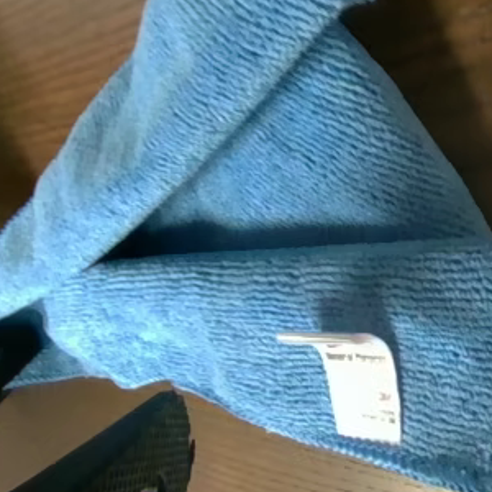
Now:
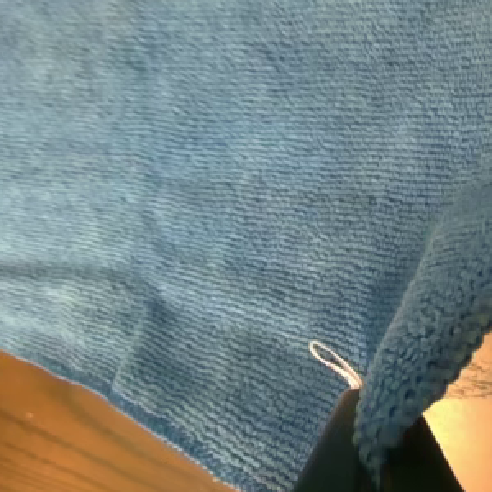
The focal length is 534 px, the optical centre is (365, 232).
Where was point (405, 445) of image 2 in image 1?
on the gripper
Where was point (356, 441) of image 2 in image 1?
on the gripper
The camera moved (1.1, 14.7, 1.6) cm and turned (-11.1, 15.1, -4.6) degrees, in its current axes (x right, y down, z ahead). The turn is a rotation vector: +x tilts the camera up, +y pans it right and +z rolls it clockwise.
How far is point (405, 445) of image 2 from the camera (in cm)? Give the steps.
Match in image 1: it moves with the camera, so can't triangulate
Depth by eye ≈ 7.0 cm
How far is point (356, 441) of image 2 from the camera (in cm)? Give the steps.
Match in image 1: it moves with the camera, so can't triangulate
Depth by eye ≈ 7.2 cm
